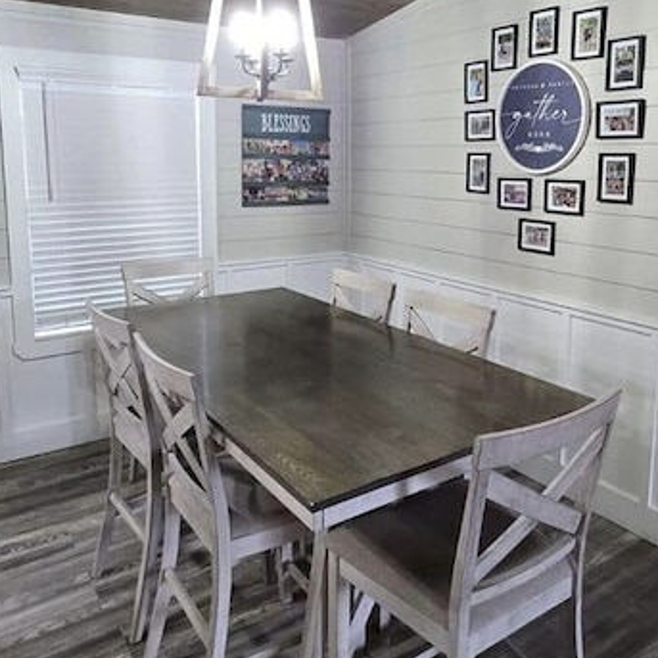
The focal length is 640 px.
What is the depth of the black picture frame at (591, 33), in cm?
276.8
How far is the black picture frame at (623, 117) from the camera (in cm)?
266.6
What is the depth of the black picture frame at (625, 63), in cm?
263.3
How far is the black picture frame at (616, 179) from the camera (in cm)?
270.1
